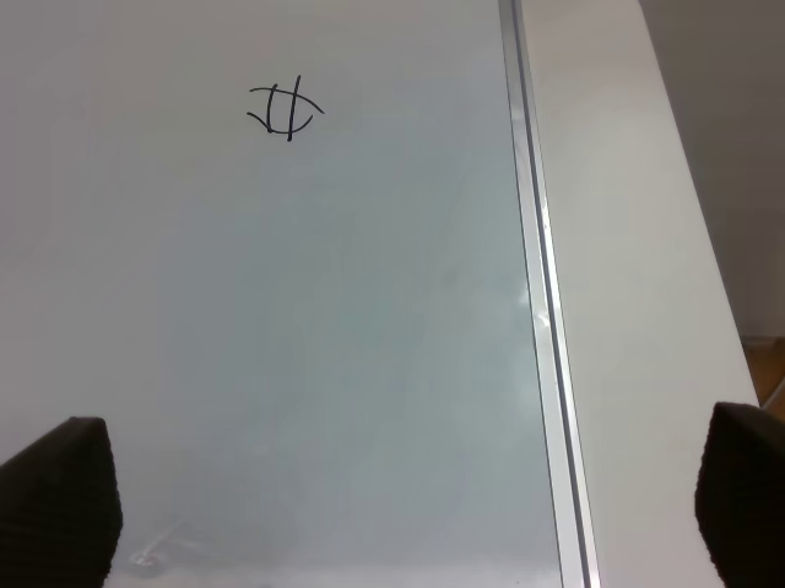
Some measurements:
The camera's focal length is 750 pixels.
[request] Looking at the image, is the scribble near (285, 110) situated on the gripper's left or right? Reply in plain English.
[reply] From the hand's current position, the scribble near (285, 110) is to the left.
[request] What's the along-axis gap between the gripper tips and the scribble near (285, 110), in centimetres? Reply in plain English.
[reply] The forward offset of the scribble near (285, 110) from the gripper's fingertips along the tool axis is 43.9 cm.
